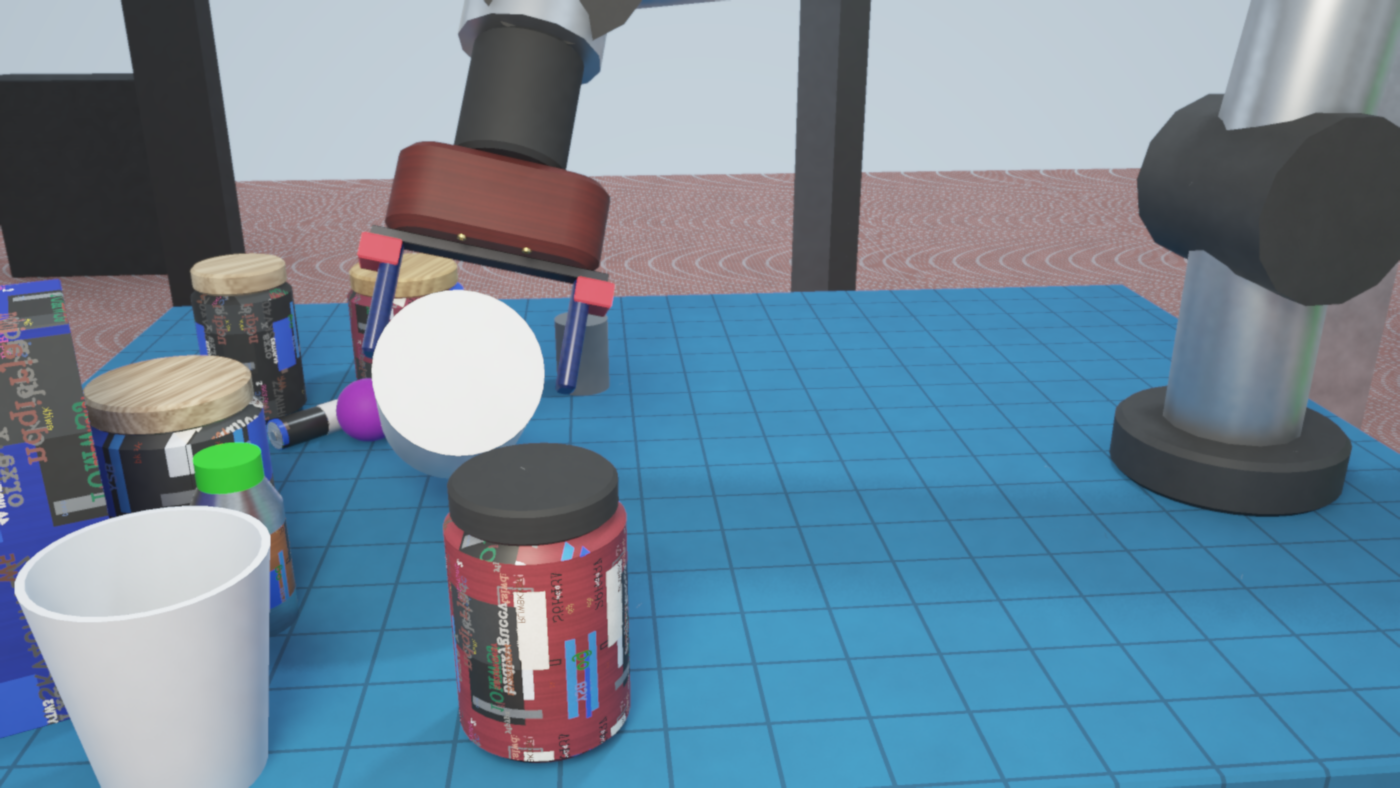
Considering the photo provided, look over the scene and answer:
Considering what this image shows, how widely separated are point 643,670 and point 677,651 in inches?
0.86

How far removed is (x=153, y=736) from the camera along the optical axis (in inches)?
16.30

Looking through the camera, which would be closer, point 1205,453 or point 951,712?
point 951,712

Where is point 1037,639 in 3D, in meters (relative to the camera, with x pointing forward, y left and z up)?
(0.552, -0.164, -0.119)

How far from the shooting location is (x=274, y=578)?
0.55m

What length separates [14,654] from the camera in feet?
1.55

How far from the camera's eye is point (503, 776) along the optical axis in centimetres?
45.9

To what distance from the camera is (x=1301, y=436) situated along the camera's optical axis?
0.70m

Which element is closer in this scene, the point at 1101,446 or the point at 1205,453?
the point at 1205,453

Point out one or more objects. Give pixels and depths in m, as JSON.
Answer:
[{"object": "jar", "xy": [538, 600], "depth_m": 0.432}, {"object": "mug", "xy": [455, 379], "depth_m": 0.545}]

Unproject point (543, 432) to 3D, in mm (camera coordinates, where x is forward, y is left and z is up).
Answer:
(790, 109, -27)

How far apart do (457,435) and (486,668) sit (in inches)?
5.19

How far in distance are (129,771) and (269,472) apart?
0.21 meters

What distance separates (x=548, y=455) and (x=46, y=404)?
19.8 cm

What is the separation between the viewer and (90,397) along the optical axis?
553 millimetres

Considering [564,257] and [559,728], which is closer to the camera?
[559,728]

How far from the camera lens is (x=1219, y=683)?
1.703ft

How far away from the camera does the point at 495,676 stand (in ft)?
1.47
